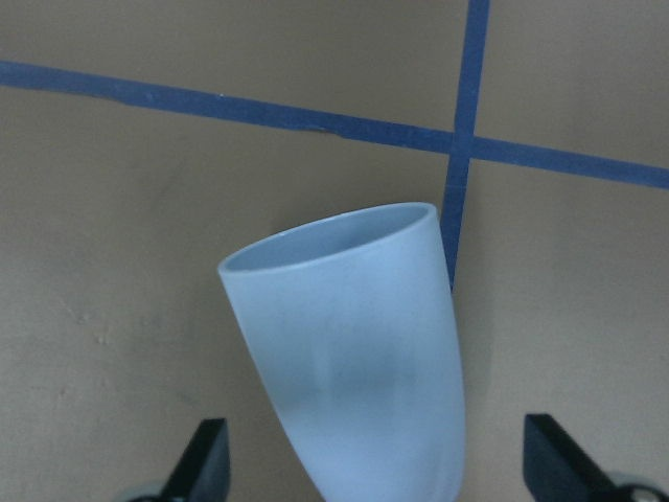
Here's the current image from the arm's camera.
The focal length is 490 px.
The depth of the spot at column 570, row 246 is twenty-three centimetres.
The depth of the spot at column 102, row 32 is twenty centimetres.
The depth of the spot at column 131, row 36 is twenty centimetres.
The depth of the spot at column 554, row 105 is twenty-three centimetres.
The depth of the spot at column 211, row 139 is twenty centimetres.
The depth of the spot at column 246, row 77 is twenty centimetres.
